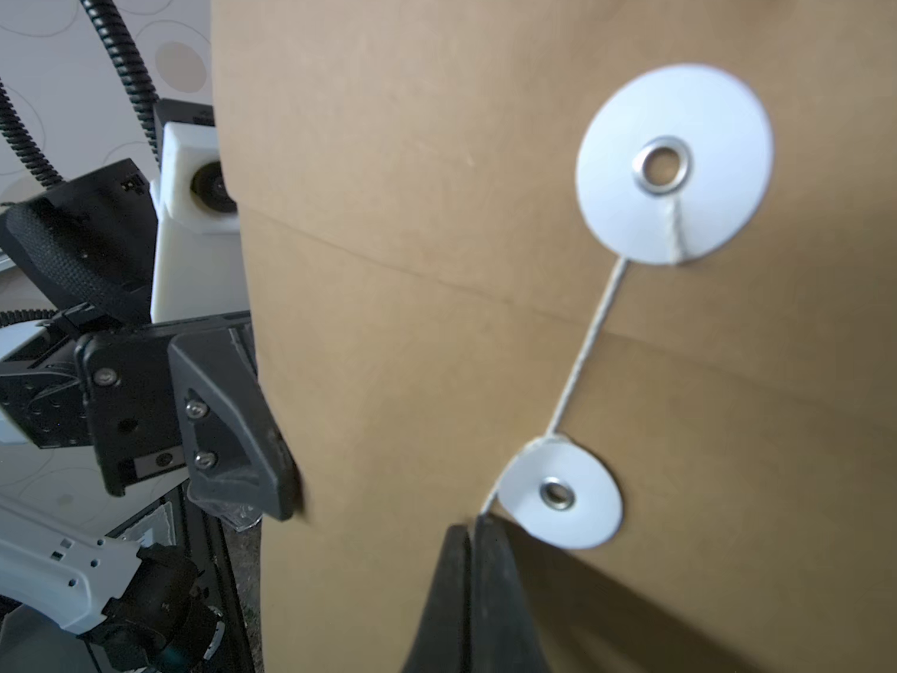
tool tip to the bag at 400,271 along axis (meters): 0.01
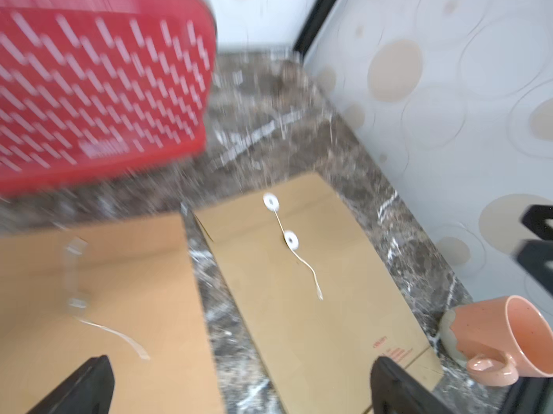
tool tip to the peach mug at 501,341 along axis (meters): 0.16
